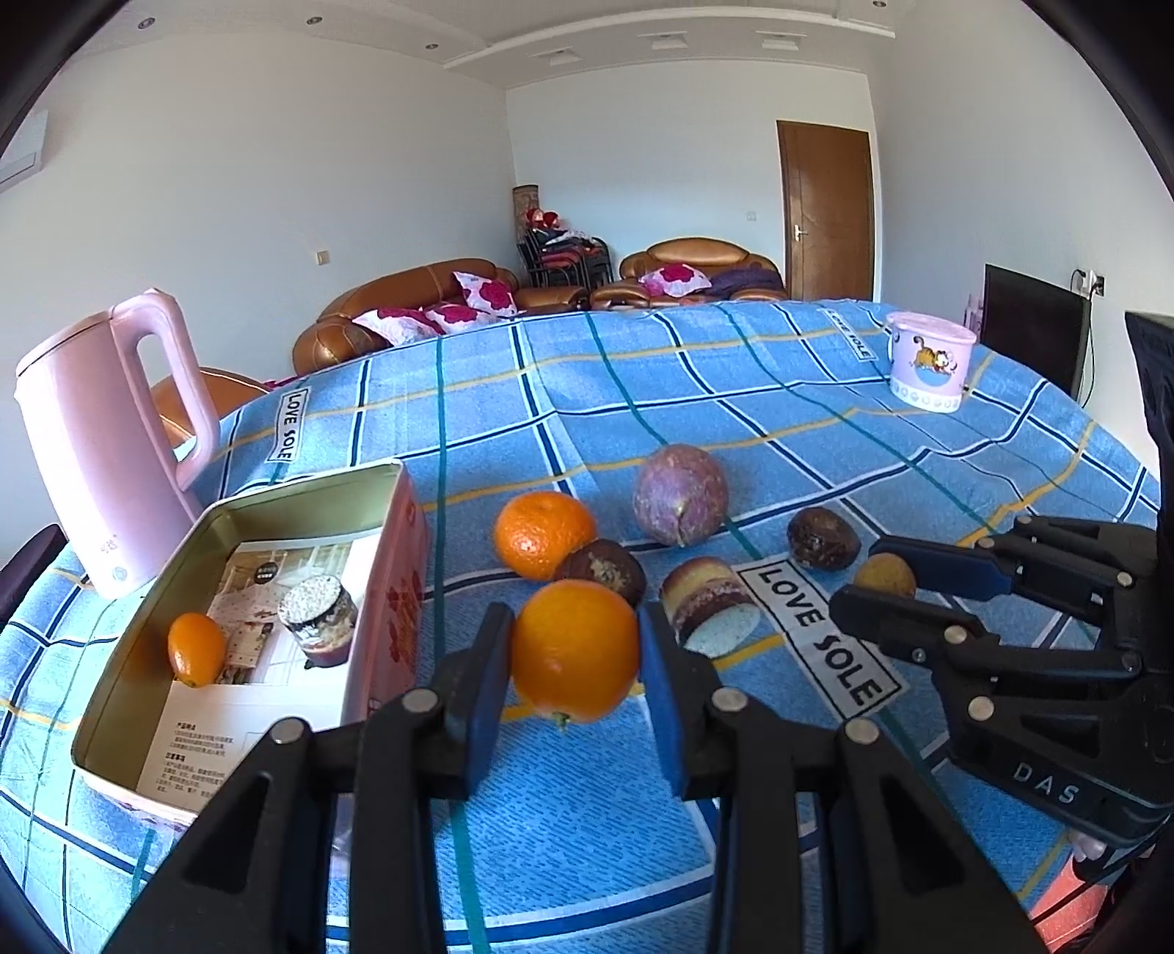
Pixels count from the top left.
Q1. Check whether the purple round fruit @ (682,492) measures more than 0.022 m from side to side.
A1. yes

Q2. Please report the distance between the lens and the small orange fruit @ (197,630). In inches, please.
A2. 6.1

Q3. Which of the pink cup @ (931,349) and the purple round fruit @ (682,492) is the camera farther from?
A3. pink cup

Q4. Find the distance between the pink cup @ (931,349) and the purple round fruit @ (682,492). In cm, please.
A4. 34.2

